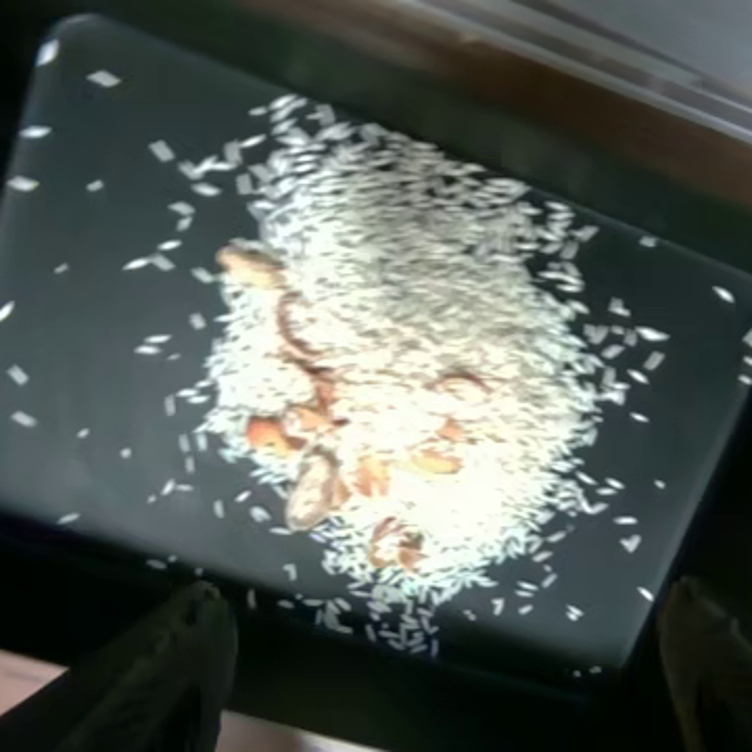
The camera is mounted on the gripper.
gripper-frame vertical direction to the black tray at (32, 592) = down
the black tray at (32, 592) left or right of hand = left
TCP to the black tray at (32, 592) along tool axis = 9.0 cm
